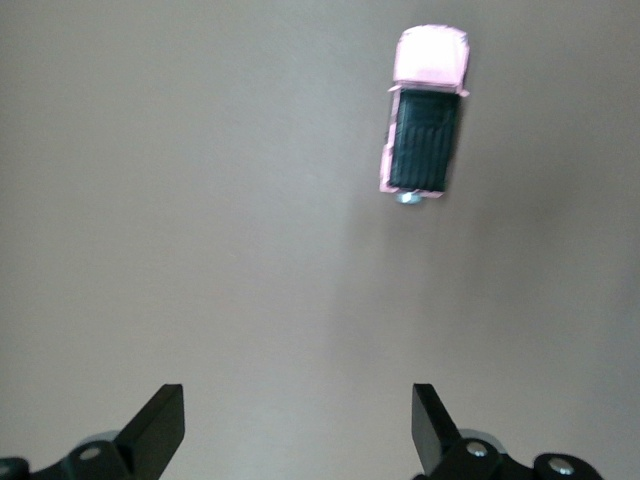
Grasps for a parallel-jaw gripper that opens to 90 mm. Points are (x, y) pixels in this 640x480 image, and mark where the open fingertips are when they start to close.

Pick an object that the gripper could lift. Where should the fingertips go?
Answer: [[379, 114], [466, 121]]

